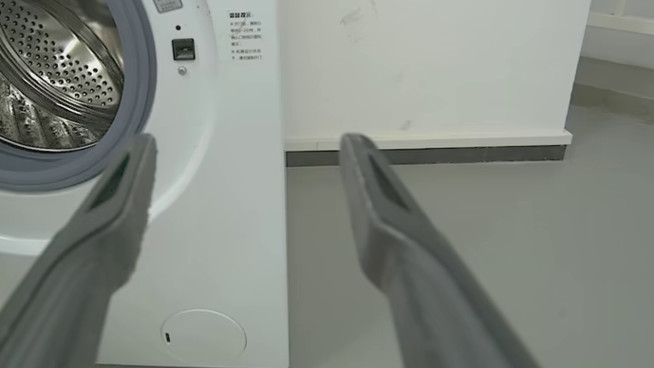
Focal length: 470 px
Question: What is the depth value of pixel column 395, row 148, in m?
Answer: 1.180 m.

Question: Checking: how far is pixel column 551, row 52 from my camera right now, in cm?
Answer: Somewhere near 111.5 cm.

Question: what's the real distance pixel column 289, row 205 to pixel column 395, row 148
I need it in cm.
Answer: 30.6 cm

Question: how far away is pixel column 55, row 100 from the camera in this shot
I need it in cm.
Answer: Approximately 79.0 cm.

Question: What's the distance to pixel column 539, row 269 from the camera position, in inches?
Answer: 36.5 in from the camera.

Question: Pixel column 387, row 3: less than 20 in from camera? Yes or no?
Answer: no

